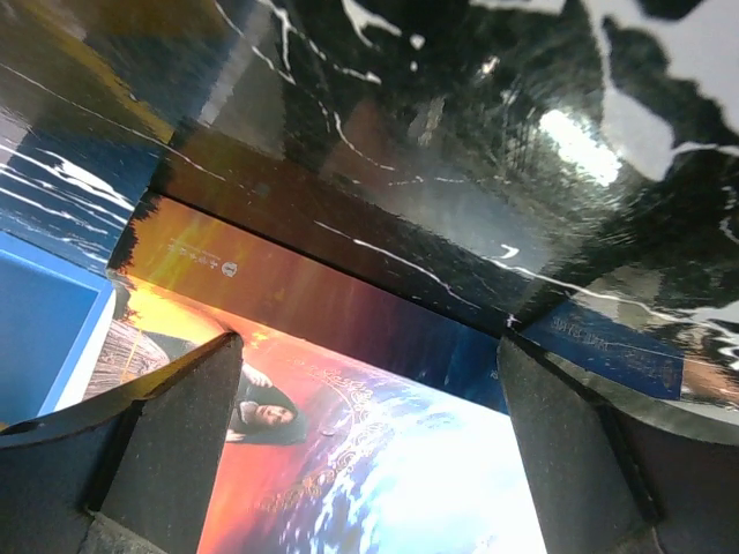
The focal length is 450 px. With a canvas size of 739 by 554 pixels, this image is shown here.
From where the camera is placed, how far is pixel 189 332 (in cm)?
14.9

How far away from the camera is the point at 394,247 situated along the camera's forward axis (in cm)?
10.7

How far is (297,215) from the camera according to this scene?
0.349 feet

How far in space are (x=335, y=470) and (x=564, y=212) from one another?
0.173 meters

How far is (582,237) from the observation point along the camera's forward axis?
0.075 m

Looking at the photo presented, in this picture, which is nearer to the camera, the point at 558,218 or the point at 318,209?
the point at 558,218

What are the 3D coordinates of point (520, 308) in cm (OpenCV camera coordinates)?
(3.9, 0.7, 11.9)

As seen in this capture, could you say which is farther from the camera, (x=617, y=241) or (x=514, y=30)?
(x=617, y=241)

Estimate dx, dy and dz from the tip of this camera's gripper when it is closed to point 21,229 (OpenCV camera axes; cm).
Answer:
(-20.9, -5.1, 11.7)

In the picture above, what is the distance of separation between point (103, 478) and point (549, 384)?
91 mm

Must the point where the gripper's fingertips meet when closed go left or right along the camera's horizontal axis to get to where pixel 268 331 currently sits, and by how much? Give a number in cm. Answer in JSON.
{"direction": "left", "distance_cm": 2.8}

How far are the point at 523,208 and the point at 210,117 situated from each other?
0.054 m

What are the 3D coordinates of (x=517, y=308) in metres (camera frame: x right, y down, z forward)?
(0.038, 0.007, 0.120)

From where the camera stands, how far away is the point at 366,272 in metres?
0.132

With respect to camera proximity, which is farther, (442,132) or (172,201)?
(172,201)

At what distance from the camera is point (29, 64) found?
0.078 m

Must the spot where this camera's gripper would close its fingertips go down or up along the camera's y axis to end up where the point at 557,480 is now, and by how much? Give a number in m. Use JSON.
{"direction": "down", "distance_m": 0.026}

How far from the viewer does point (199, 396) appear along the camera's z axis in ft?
0.367

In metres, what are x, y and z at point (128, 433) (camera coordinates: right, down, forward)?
(-0.044, 0.027, 0.080)

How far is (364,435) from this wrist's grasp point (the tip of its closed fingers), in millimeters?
74

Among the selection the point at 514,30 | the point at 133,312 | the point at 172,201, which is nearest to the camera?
the point at 514,30

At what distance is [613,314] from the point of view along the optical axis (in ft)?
0.339

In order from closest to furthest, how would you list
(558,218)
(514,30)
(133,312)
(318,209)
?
(514,30), (558,218), (318,209), (133,312)

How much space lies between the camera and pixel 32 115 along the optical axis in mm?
99

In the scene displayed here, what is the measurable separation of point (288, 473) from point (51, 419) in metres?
0.137

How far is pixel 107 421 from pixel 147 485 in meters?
0.019

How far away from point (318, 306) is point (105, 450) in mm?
66
